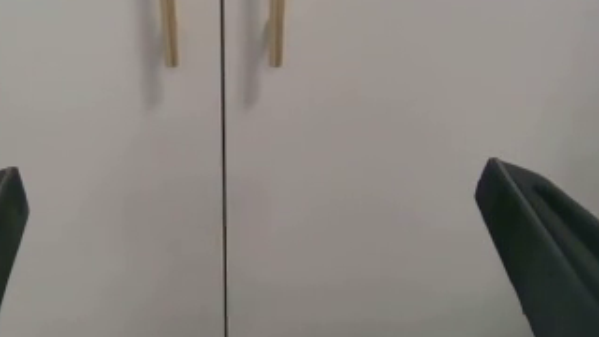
Q: Can you estimate how far the spot at pixel <309, 276> is from the spot at pixel <167, 294>? Report lengths in centimeters. Digits only.
A: 16
Q: Can you estimate how far the spot at pixel <255, 234> is from the spot at pixel <193, 304>? Report lengths in centimeters. Digits only.
A: 12
Q: Give the depth of the spot at pixel <255, 234> relative to the camera. Report lengths in centimeters. Digits only.
A: 62
Q: Need to know how much deeper the spot at pixel <167, 294> is than the spot at pixel <517, 47>. Report lengths in centimeters. Digits only.
A: 10
Q: dist the spot at pixel <521, 40> to the spot at pixel <221, 216>? Report lengths in centimeters. Digits only.
A: 31
Q: The spot at pixel <521, 40> vs the spot at pixel <309, 276>, which is nearer the lens?
A: spot at pixel <521, 40>
Q: The spot at pixel <221, 216> is how far from the camera? Report lengths in centimeters. Digits only.
A: 60
Q: is the camera less than 90 centimetres away from the spot at pixel <193, 304>
A: Yes
